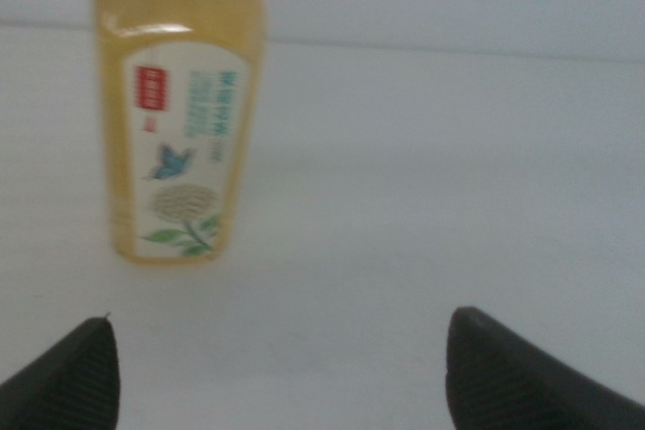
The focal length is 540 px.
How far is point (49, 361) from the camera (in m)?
0.094
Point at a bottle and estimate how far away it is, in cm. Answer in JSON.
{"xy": [179, 131], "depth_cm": 20.1}
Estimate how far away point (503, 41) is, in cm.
47.1
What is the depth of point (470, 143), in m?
0.400
